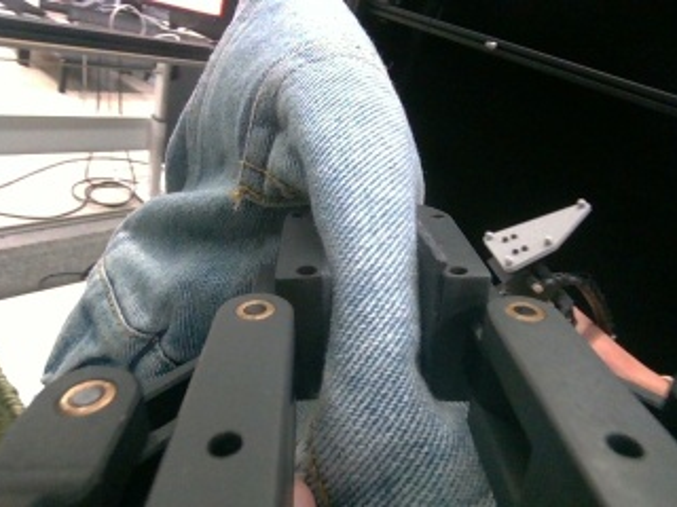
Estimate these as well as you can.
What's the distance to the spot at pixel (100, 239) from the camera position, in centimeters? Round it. Approximately 184 centimeters
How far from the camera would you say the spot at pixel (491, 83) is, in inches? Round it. Approximately 51 inches
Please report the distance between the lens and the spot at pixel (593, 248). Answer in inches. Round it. Approximately 46 inches
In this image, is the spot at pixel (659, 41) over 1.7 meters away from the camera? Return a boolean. False
